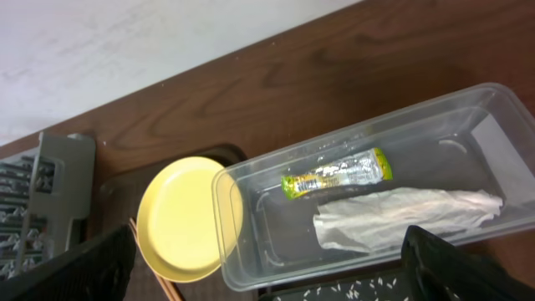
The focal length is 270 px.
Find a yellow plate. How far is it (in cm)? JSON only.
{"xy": [179, 247], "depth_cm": 41.8}
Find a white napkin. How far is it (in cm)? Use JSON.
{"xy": [361, 222], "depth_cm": 32.0}
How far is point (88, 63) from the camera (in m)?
0.476
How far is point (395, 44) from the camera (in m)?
0.408
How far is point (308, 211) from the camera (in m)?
0.367
